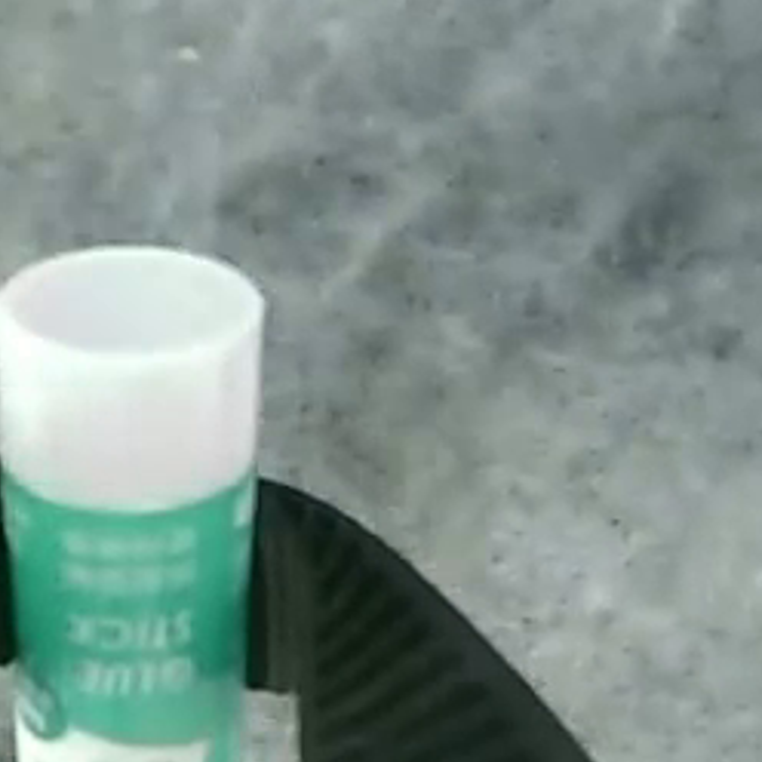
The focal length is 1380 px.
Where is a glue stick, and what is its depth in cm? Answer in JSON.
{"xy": [124, 348], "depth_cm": 10.9}
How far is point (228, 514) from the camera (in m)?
0.117
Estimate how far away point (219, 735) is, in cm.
12.4
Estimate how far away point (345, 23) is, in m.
0.139
